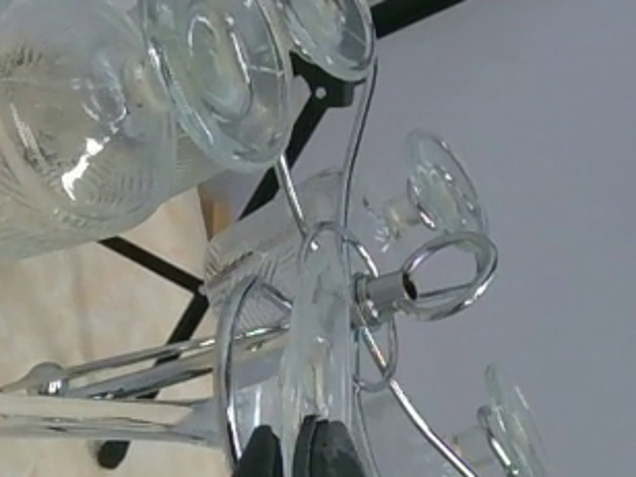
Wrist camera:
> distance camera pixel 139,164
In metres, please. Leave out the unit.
0.230
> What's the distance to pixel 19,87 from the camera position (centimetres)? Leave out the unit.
21.7
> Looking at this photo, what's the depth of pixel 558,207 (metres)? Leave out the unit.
0.805
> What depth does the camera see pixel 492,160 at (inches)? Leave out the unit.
33.1
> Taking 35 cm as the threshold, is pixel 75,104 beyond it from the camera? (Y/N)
N.
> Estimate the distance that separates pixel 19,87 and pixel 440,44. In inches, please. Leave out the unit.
27.8
